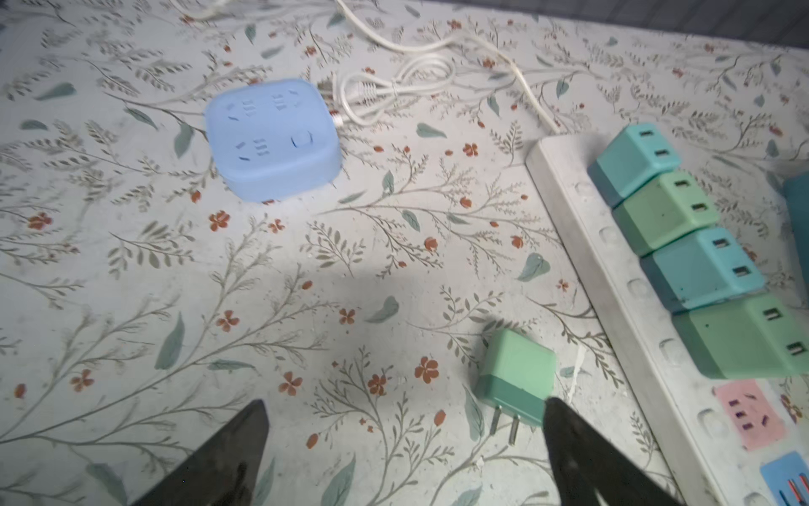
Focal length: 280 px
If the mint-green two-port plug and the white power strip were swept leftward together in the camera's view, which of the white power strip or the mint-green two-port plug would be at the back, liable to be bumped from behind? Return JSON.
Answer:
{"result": "the white power strip"}
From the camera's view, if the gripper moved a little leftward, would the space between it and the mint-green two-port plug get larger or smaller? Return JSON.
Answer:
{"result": "larger"}
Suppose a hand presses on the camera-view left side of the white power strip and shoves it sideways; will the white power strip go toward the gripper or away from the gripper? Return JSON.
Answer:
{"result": "away from the gripper"}
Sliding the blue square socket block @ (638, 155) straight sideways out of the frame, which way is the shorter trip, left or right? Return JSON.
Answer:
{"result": "right"}
